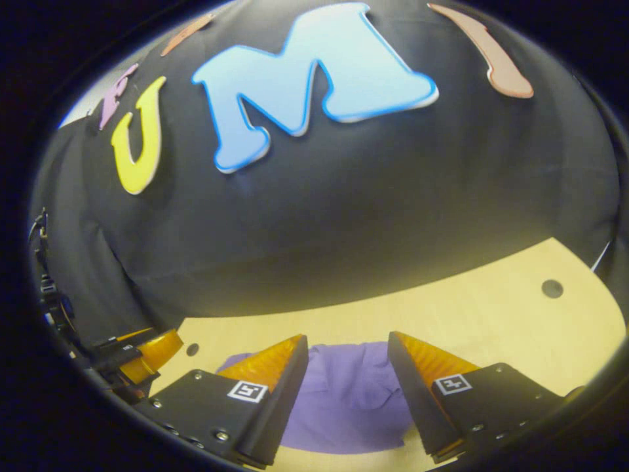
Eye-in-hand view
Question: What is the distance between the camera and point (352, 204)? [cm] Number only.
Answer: 32.2

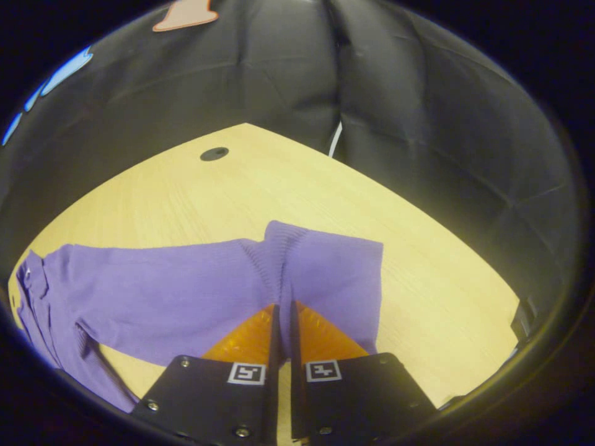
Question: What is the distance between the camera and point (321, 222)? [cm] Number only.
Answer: 21.3

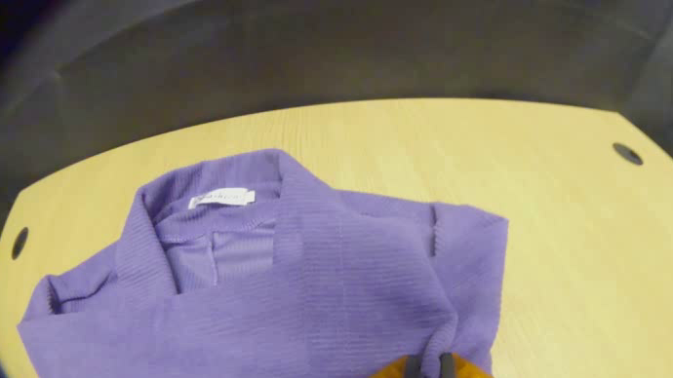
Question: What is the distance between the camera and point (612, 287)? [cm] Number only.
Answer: 15.9

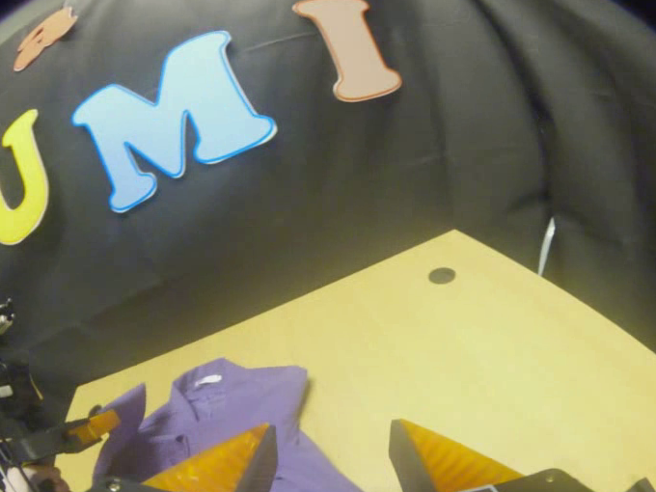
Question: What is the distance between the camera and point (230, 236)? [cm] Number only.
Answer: 61.3

